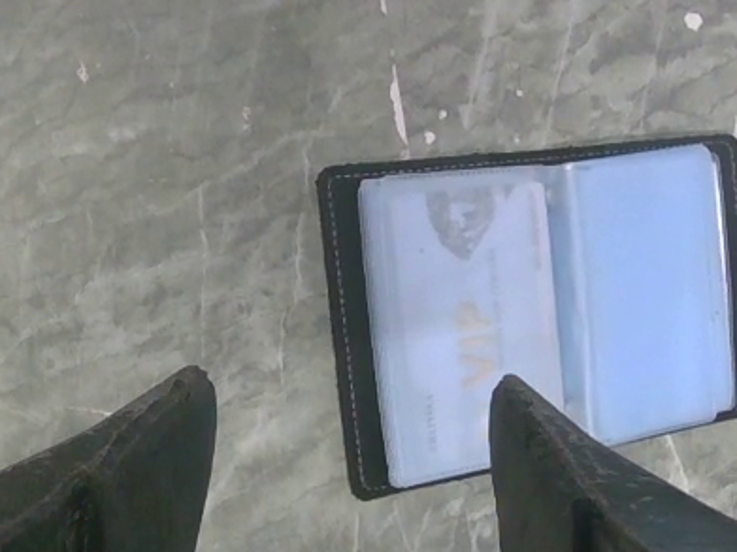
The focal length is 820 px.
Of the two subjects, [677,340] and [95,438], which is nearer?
[95,438]

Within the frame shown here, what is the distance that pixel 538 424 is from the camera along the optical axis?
0.113 meters

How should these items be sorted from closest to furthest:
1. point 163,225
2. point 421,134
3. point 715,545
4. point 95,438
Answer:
point 715,545
point 95,438
point 163,225
point 421,134

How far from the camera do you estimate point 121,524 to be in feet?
0.312

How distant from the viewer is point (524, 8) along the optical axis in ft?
0.892

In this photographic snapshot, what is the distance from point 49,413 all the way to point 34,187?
0.210 ft

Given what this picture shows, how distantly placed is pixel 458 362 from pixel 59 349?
119 millimetres

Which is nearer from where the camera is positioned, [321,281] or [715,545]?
[715,545]

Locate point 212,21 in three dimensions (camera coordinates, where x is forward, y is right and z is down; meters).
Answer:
(0.243, -0.046, -0.075)

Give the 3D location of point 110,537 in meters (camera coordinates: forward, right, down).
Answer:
(0.091, -0.029, 0.029)

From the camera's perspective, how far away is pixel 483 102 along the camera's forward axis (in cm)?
26.8

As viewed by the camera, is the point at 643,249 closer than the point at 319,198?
No

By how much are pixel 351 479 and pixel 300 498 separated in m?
0.017

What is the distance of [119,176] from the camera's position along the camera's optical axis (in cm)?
23.6

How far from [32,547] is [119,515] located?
0.023 meters

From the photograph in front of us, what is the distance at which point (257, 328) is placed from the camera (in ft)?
0.815

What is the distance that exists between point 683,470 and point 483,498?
80 millimetres

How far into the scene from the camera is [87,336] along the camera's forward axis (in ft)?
0.769

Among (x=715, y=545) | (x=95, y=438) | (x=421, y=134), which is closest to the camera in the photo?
(x=715, y=545)

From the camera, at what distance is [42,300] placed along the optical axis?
0.757 feet

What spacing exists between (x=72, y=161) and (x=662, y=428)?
0.693 ft

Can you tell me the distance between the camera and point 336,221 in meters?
0.248

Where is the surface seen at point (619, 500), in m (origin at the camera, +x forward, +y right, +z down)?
(0.086, 0.027, 0.024)
